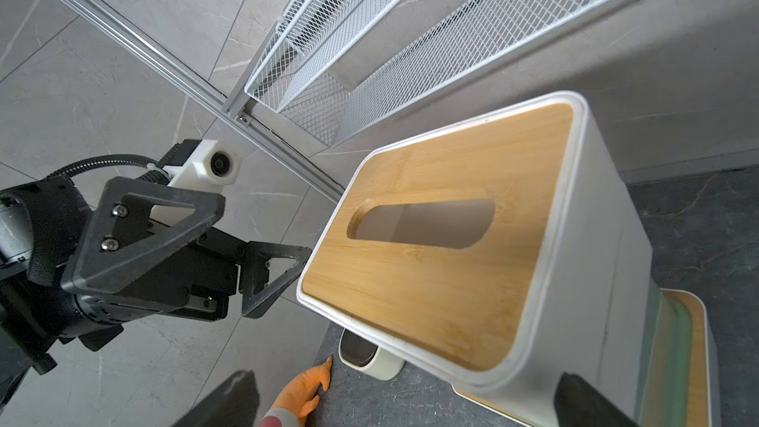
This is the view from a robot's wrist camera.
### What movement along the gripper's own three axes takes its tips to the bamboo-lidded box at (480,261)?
right: 2.7 cm, up: 1.6 cm, forward: 4.0 cm

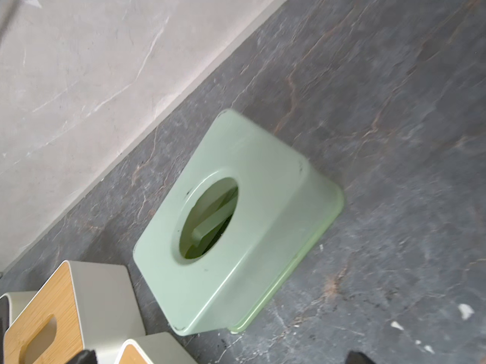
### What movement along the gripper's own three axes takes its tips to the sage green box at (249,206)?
right: 1.8 cm, up: 0.5 cm, forward: 12.3 cm

